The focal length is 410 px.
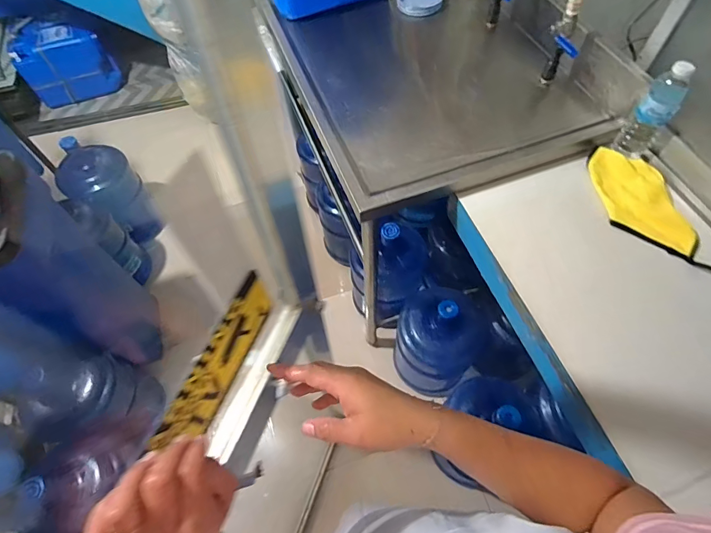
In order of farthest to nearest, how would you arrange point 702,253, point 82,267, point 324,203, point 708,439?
point 324,203
point 82,267
point 702,253
point 708,439

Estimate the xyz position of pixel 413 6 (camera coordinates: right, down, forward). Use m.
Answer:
(0.156, -0.694, 1.074)

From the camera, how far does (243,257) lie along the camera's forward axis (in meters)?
0.37

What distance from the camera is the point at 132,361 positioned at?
1.26m

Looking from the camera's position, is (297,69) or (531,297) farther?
(297,69)

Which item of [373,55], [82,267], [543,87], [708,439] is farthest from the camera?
[82,267]

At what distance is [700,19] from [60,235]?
1.49 meters

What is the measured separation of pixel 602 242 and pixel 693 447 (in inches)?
14.35

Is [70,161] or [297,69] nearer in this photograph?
[297,69]

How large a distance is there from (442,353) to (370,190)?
0.60 meters

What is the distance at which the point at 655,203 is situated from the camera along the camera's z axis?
2.553 feet

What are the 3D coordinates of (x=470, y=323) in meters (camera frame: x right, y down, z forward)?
(0.345, 0.172, 1.212)

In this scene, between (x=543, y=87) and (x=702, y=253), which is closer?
(x=702, y=253)

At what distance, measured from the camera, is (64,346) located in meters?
1.11

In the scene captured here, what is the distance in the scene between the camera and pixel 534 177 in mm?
839

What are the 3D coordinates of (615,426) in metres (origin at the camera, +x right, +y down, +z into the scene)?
(0.398, 0.244, 0.617)

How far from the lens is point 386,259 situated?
4.161 feet

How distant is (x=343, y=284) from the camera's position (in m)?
1.93

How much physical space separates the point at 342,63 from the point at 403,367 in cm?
96.8

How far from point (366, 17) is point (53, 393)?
1.31 meters

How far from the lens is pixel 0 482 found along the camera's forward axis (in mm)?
1275

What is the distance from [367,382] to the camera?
15.18 inches

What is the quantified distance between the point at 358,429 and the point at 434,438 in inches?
2.72
